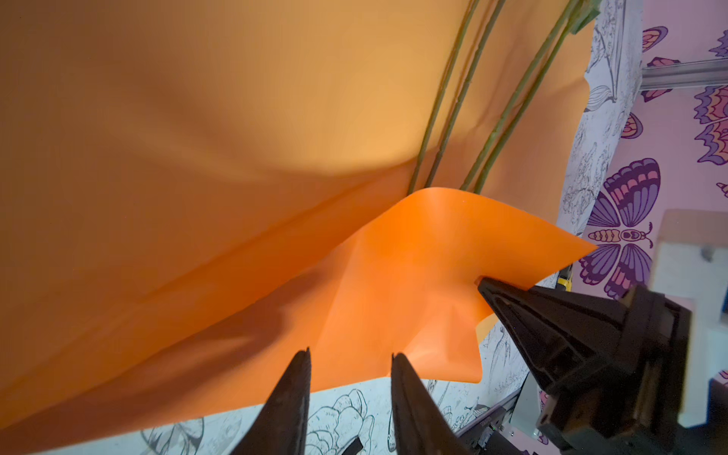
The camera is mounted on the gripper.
The left/right displacement of the orange paper at pixel (476, 232) relative to the tool tip is nine centimetres right.
The range from the camera to the orange paper at pixel (476, 232) is seventeen centimetres.
